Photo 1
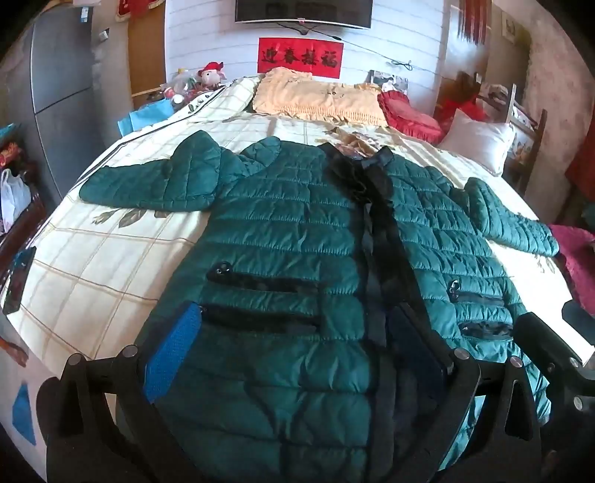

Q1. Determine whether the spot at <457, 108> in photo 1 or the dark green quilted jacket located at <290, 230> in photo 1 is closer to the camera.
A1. dark green quilted jacket located at <290, 230> in photo 1

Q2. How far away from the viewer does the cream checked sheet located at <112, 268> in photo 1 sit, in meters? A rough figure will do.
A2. 0.24

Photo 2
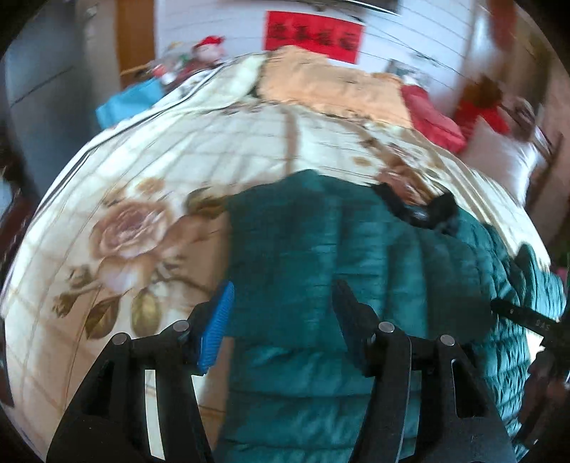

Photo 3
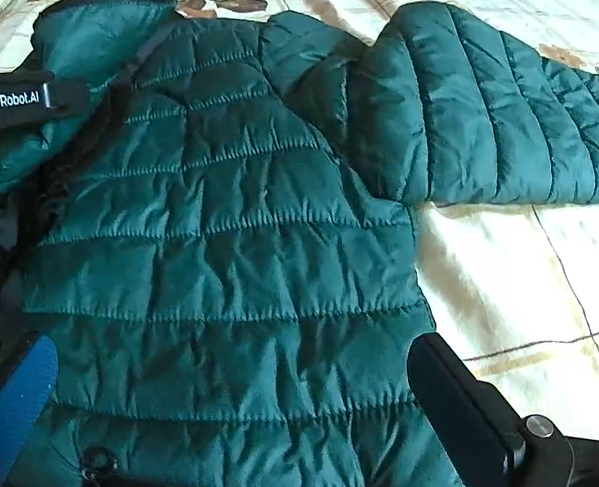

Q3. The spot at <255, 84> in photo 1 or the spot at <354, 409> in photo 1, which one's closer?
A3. spot at <354, 409> in photo 1

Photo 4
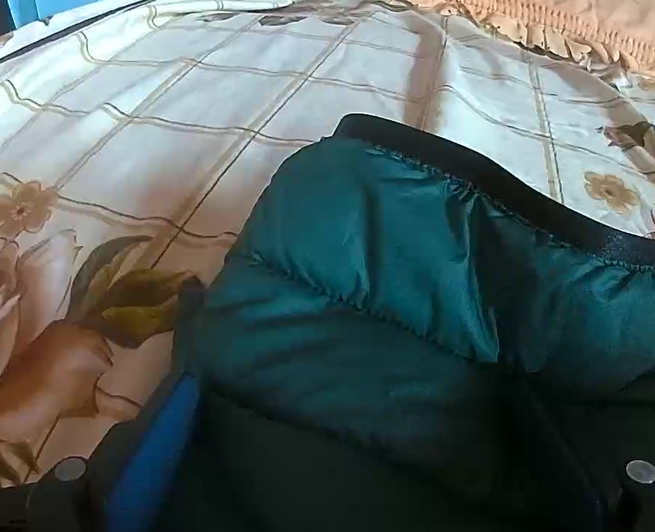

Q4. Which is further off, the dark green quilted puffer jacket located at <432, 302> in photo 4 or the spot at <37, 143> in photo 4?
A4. spot at <37, 143> in photo 4

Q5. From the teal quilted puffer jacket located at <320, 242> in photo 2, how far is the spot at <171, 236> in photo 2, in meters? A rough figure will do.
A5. 0.19

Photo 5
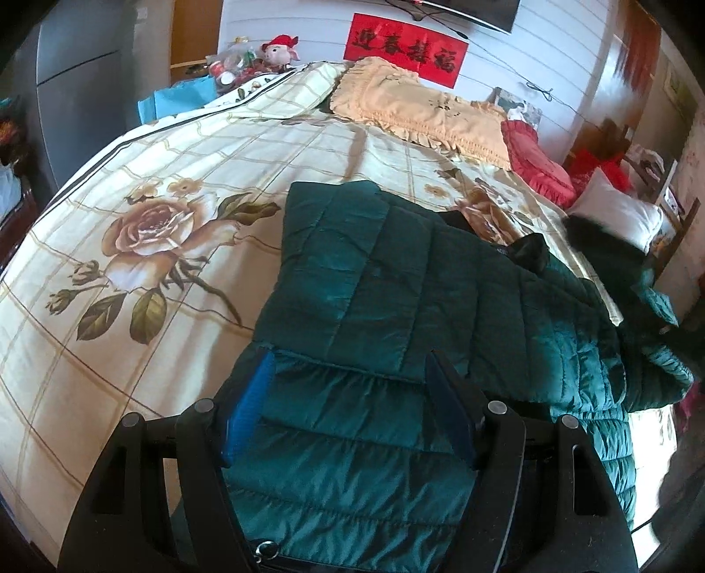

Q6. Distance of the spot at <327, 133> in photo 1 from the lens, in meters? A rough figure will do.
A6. 0.65

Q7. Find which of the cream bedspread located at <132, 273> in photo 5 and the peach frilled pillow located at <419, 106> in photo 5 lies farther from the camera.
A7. peach frilled pillow

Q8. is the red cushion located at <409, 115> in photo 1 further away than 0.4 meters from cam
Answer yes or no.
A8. Yes.

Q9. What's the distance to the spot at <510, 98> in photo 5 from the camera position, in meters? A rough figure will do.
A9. 0.81

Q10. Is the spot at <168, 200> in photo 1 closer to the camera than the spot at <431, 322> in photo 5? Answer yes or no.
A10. No.

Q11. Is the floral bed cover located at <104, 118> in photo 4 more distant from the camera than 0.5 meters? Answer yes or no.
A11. No.

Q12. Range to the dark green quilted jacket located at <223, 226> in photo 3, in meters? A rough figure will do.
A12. 0.21

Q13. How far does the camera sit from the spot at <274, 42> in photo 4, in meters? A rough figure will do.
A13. 0.41

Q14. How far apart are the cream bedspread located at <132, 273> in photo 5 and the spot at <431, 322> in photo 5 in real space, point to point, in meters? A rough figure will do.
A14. 0.29

